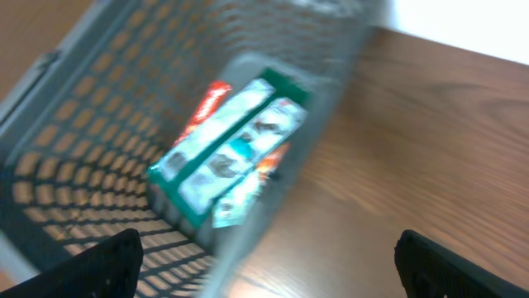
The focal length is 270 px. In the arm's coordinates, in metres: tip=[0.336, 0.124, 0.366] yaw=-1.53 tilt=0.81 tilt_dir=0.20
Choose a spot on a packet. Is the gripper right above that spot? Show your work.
Packet: at (210, 161)
Spot straight below the gripper: (303, 244)
Error right in the image ≈ -0.141 m
Error up in the image ≈ 0.126 m
Image right, in the arm's axes = (cos(yaw), sin(yaw)) = (cos(-1.53), sin(-1.53)) = (0.041, -0.999)
Image up, in the arm's axes = (-sin(yaw), cos(yaw)) = (0.999, 0.041)
Move = error right × image right + error up × image up = -0.141 × (0.041, -0.999) + 0.126 × (0.999, 0.041) = (0.120, 0.146) m
Goal = tip + move = (0.336, 0.124) + (0.120, 0.146) = (0.456, 0.270) m
Length of the move = √(0.120² + 0.146²) = 0.189 m
Lined up (within 0.02 m)? 0.189 ≥ 0.02, so no
